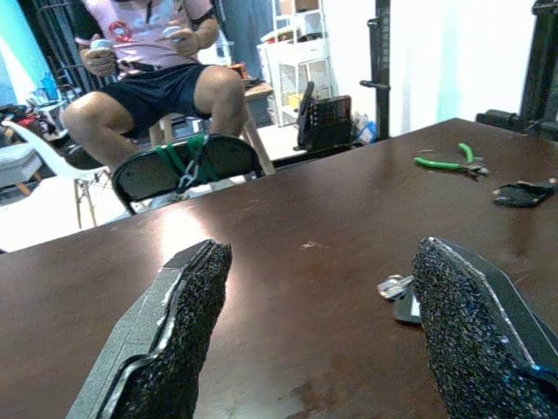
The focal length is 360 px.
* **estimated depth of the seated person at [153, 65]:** 124.5 cm.
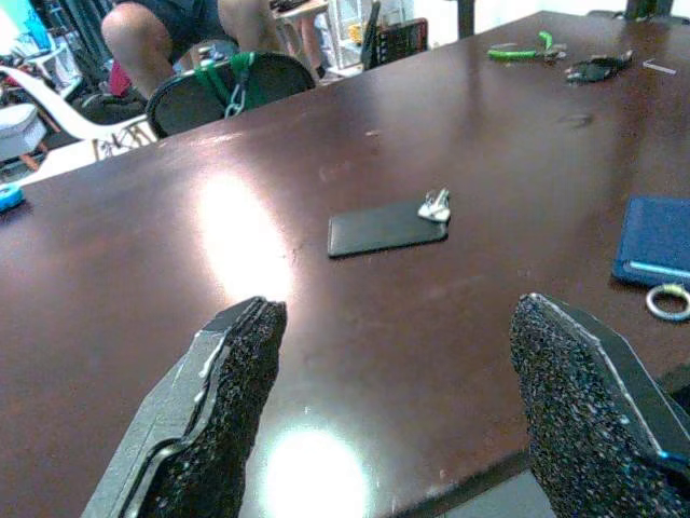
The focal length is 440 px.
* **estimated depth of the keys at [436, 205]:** 39.6 cm.
